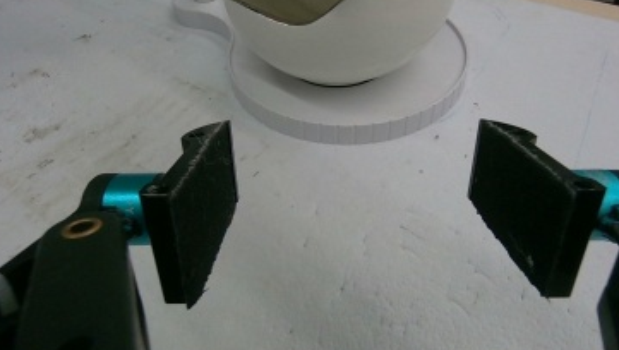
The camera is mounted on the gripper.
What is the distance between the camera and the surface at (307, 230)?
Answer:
18.5 cm.
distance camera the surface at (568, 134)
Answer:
21.3 cm.
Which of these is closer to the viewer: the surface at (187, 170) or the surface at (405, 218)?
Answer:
The surface at (187, 170).
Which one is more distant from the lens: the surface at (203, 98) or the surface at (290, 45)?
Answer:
The surface at (203, 98).
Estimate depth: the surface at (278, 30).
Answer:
18.1 cm.
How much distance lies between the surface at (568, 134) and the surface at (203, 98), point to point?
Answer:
23.0 cm.
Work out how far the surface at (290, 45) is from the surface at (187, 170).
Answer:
12.3 cm.
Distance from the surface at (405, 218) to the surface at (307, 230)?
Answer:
4.9 cm.
